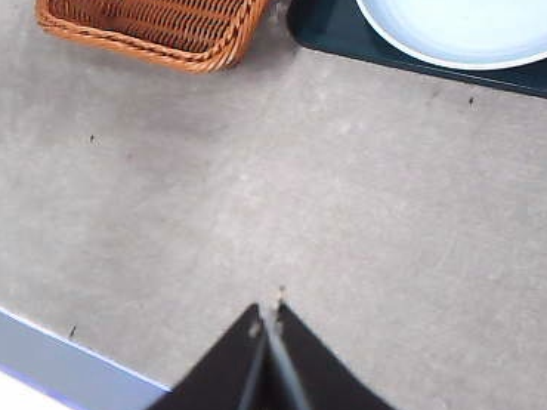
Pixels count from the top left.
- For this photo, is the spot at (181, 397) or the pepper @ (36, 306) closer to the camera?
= Pepper not visible
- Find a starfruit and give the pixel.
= No starfruit in view
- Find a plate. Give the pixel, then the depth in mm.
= (493, 8), 460 mm
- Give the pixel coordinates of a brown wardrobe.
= Not in view
